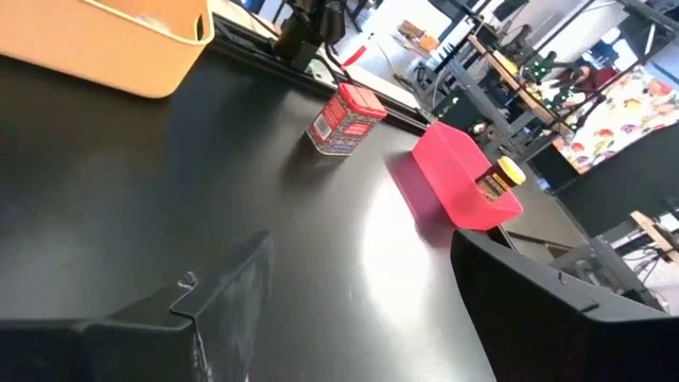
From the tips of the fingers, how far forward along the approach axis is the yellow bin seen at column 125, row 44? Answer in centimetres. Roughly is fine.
20cm
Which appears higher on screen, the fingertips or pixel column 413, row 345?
The fingertips
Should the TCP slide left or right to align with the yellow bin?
Left
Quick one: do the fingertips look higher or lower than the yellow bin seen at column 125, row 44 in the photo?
Lower
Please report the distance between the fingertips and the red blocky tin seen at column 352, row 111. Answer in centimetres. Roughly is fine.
32cm
